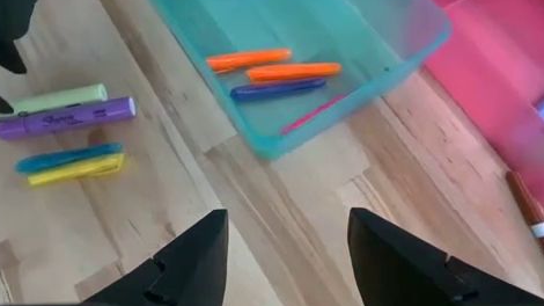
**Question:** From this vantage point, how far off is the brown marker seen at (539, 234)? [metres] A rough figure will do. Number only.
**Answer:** 0.31

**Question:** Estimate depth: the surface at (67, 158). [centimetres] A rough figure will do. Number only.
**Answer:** 31

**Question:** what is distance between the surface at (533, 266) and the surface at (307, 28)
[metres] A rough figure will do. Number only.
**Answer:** 0.28

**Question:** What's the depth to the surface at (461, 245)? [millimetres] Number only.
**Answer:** 308

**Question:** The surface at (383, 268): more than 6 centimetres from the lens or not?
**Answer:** yes

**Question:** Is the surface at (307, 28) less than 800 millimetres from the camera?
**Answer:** yes

